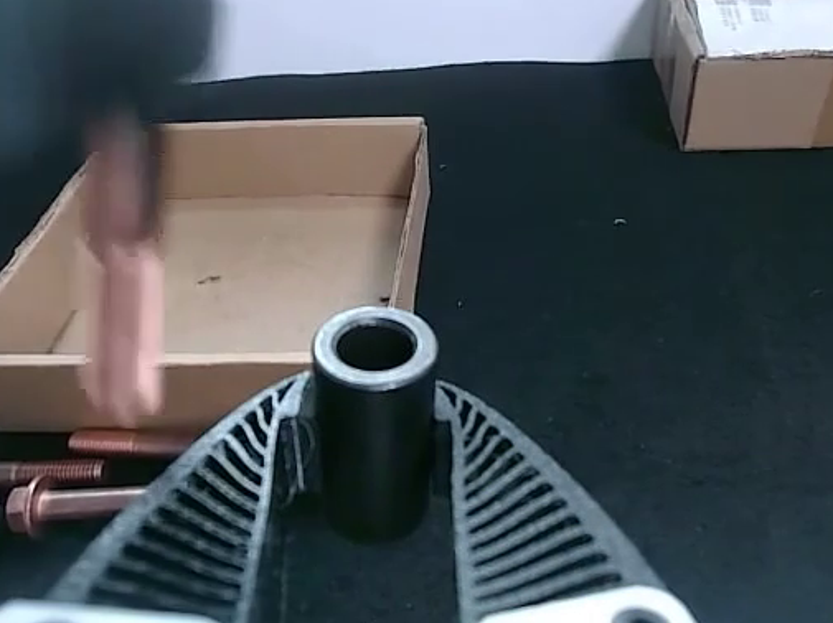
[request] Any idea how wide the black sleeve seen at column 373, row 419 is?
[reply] 19 mm
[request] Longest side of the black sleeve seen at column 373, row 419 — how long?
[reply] 40 mm
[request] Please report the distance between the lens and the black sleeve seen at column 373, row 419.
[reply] 112 mm
